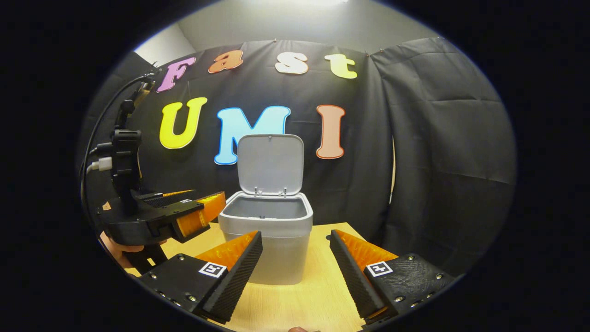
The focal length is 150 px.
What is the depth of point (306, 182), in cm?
68.9
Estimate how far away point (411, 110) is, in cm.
49.2
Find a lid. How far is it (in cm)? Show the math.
Location: (269, 151)
Edges: (237, 164), (303, 164)
Size in pixels = 303 - 237 = 66 px
Real size ≈ 18.7 cm
Distance = focal length · real size / size in pixels = 150 · 18.7 / 66 = 42.5 cm
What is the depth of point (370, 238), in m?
0.73
